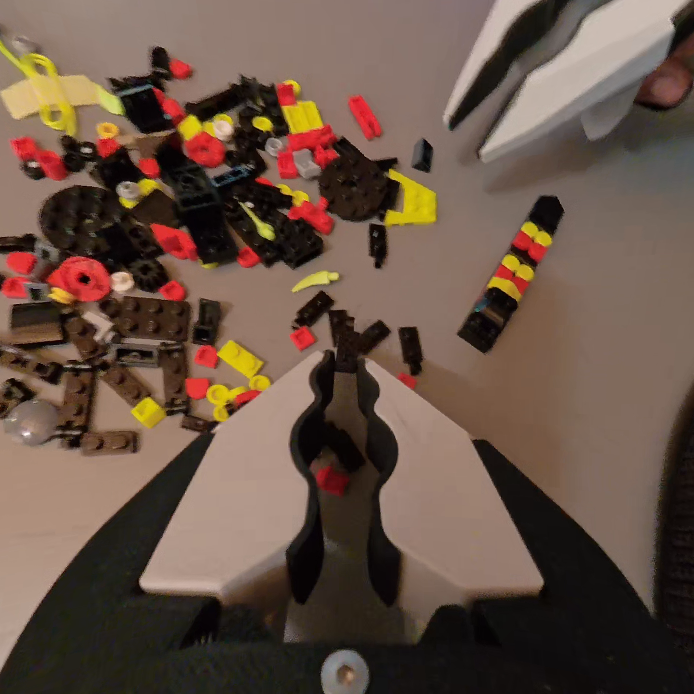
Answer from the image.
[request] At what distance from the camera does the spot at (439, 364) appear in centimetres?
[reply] The spot at (439, 364) sits about 18.2 cm away.
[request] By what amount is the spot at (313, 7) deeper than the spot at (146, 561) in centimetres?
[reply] The gap is 18.6 cm.
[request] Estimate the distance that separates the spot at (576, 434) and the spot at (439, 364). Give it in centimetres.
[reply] Best guess: 7.1 cm.
